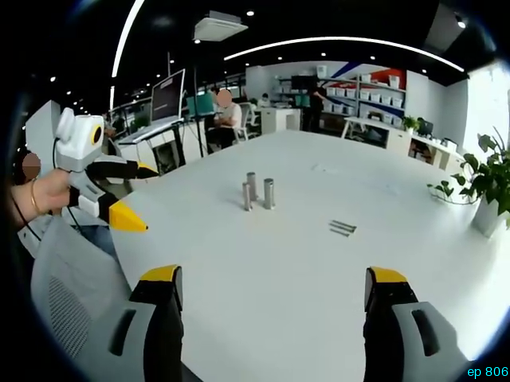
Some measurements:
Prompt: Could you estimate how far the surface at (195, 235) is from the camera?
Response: 0.30 m

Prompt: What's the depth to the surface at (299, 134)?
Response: 1.04 m

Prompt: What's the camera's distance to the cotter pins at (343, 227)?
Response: 0.30 m

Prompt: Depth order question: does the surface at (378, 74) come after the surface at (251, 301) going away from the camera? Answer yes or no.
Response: yes

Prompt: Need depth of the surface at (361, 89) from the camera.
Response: 3.85 m

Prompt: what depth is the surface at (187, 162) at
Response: 2.07 m

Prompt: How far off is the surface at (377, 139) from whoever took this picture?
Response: 3.76 m

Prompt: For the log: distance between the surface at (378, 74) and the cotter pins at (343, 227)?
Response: 5.95 m

